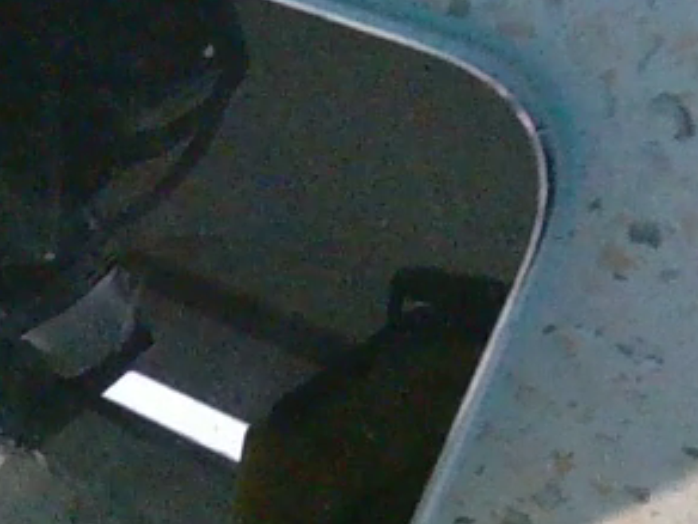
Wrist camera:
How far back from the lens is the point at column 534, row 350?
9.5 centimeters

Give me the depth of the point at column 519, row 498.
9.8 centimeters

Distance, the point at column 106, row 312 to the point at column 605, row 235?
5.0 centimeters

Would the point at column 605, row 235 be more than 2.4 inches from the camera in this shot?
yes

